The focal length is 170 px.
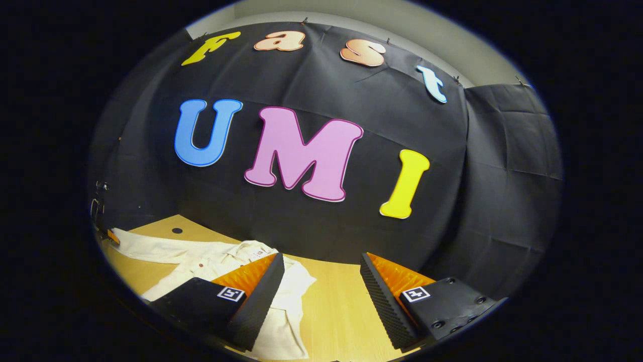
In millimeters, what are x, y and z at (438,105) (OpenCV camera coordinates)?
(536, -419, 513)

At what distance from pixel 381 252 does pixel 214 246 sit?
2.331 ft

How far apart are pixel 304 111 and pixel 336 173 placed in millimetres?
260

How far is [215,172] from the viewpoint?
0.530 meters

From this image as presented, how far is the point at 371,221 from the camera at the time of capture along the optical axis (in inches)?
22.87

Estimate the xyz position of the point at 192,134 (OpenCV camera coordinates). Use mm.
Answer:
(-545, -239, 474)

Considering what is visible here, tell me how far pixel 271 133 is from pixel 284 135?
48 mm

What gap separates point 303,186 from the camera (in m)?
0.539

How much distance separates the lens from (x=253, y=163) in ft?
1.706

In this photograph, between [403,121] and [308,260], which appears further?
[308,260]

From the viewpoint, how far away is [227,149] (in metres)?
0.511

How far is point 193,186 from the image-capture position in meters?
0.546

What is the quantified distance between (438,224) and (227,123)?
1.033m

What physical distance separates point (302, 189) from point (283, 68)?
54.0cm

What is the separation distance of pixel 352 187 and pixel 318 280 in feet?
1.338

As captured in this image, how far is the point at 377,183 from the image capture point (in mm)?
547

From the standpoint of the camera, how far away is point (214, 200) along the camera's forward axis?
1.854ft

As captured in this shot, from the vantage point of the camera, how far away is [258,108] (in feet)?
1.572

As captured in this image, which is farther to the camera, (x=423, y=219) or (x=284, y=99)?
(x=423, y=219)

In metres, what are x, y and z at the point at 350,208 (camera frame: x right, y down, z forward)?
(0.100, 0.097, 0.566)
